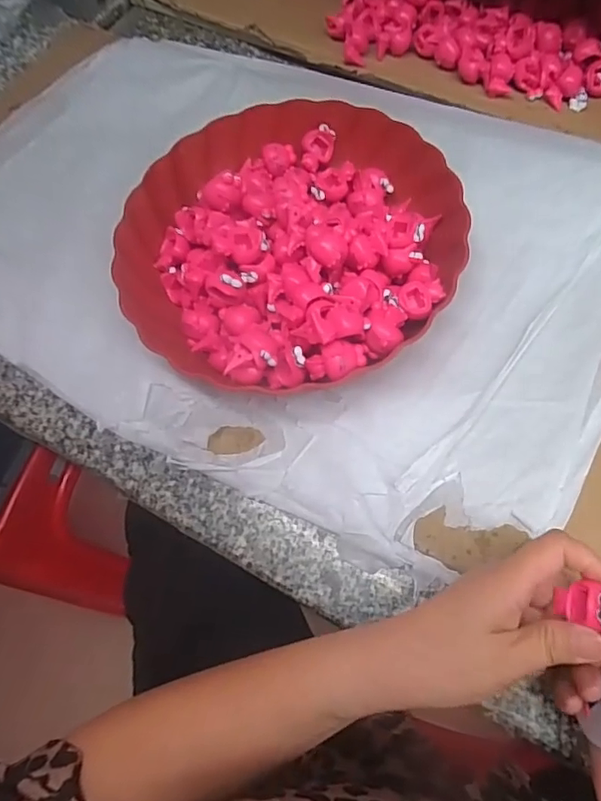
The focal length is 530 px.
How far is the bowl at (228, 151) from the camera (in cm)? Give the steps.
Edge pixels: (112, 245), (468, 245)
Physical size: about 25.7 cm
Size in the image = 468 - 112 = 356 px
Depth = focal length * physical size / size in the image = 530 * 25.7 / 356 = 38.3 cm
